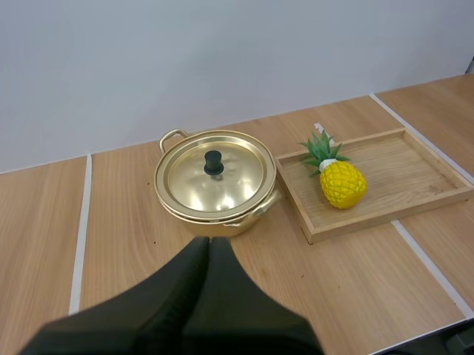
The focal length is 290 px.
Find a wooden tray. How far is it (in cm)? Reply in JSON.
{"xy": [403, 174], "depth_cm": 46.7}
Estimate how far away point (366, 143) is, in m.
0.52
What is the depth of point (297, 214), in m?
0.42
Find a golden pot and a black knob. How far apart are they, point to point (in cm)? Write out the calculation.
Golden pot: pixel (215, 185), depth ≈ 38.2 cm
Black knob: pixel (214, 162), depth ≈ 37.9 cm
Gap across the image ≈ 3.0 cm
Depth gap = 38.2 − 37.9 = 0.3 cm
Straight-line distance = √(gap across the image² + depth gap²) = √(3.0² + 0.3²) = 3.0 cm
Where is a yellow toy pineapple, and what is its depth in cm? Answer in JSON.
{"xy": [340, 180], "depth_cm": 39.4}
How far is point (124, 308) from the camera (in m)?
0.06
